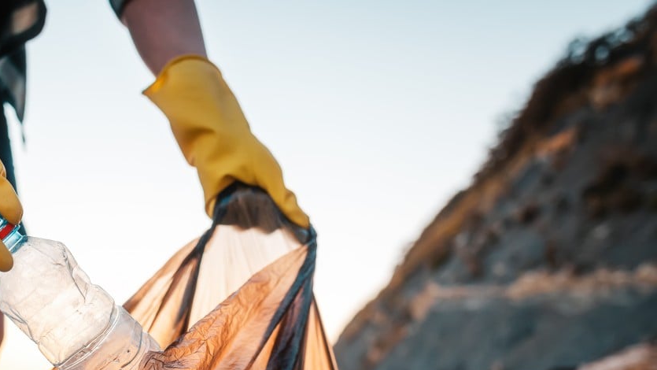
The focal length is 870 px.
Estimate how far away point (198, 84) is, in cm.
75.9
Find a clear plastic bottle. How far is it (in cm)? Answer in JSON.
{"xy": [71, 321], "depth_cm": 73.0}
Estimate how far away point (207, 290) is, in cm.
73.7
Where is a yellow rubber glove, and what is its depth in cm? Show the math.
Position in the image: (217, 133)
Opposite edges: (164, 67), (302, 227)
Span in pixels = √((302 - 164)² + (227 - 67)²) = 211 px
Physical span ≈ 18.3 cm
Depth = focal length × physical span / span in pixels = 870 × 18.3 / 211 = 75.5 cm
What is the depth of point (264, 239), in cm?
73.3
